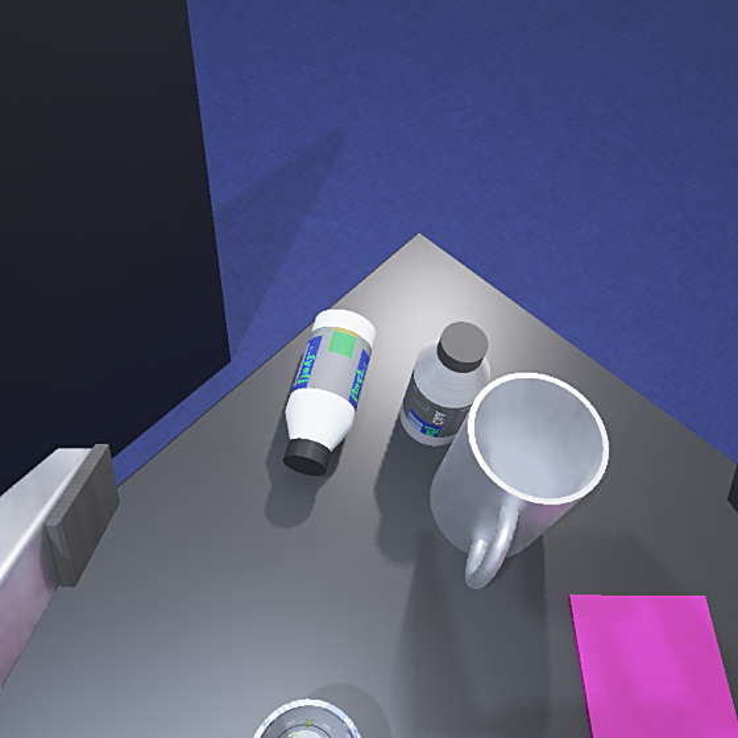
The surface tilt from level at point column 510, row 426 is 90°.
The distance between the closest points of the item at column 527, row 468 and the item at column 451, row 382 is 10 millimeters.
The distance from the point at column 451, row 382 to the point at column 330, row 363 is 88 millimeters.
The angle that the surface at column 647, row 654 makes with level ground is 0°.
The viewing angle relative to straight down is 31°.
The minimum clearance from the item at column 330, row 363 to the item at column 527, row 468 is 66 millimeters.
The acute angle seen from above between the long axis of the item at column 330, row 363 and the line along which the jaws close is 77°.
